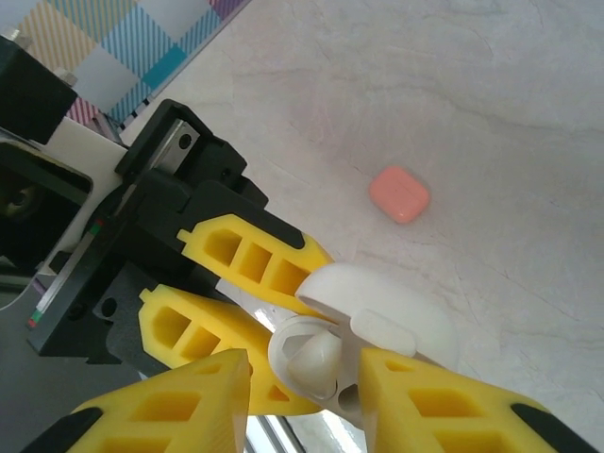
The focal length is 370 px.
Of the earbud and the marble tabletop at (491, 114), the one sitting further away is the marble tabletop.
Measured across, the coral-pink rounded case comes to 5.9 centimetres.
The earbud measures 1.2 centimetres across.
